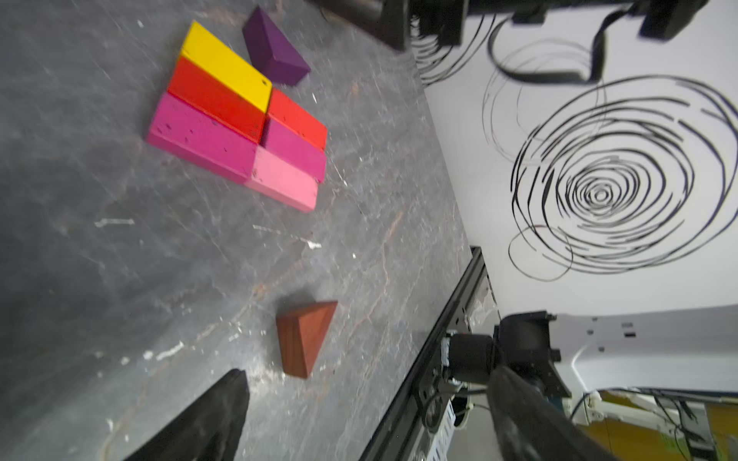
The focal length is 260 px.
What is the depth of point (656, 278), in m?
0.473
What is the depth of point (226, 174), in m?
0.184
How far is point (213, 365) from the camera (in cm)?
16.4
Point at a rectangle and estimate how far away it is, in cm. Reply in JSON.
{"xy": [239, 115], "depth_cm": 19.1}
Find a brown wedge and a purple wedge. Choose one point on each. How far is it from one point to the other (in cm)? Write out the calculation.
Brown wedge: pixel (303, 337), depth ~ 18.3 cm
Purple wedge: pixel (276, 52), depth ~ 21.1 cm
Offset across the image ~ 21.0 cm
Depth offset = 21.1 - 18.3 = 2.8 cm
Total distance = sqrt(offset across the image**2 + depth offset**2) = sqrt(21.0**2 + 2.8**2) = 21.2 cm
